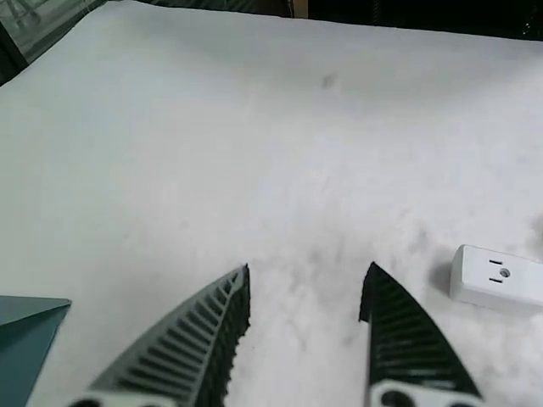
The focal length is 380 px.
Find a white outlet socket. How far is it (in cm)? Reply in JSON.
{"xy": [496, 275], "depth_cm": 22.1}
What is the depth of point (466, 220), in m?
0.267
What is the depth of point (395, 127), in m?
0.331
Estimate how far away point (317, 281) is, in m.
0.250
